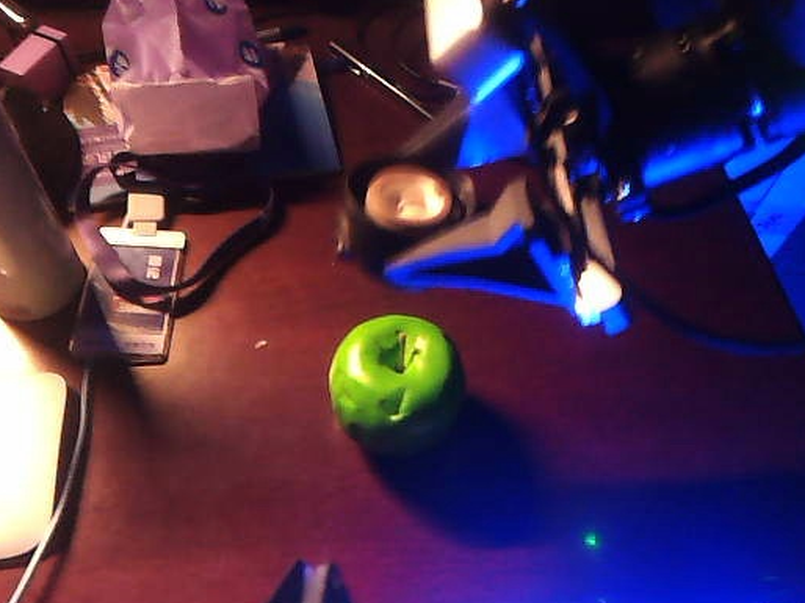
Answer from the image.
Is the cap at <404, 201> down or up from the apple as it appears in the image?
Up
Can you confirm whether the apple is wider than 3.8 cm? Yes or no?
Yes
